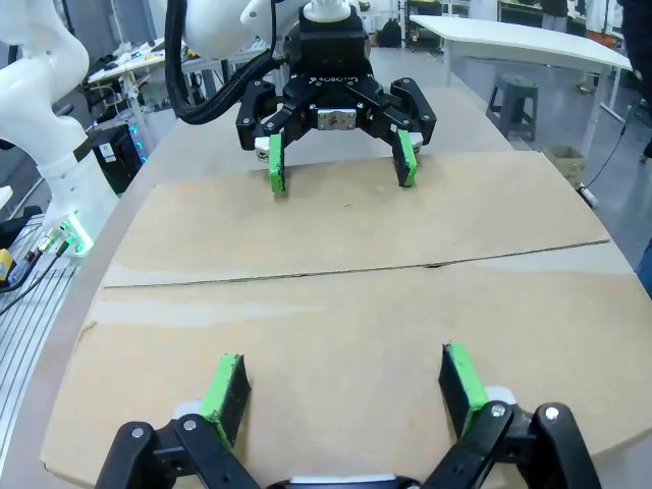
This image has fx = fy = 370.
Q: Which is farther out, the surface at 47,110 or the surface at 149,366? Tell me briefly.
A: The surface at 47,110, it's more distant.
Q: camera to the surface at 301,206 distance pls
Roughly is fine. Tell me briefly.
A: 252 mm from the camera.
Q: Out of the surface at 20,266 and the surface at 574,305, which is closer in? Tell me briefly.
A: It looks like the surface at 574,305 is nearer.
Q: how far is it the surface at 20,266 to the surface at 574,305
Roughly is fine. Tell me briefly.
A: About 890 mm apart.
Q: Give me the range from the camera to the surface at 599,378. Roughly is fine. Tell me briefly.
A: Around 124 mm.
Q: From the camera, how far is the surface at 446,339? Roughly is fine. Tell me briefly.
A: The surface at 446,339 sits about 151 mm away.
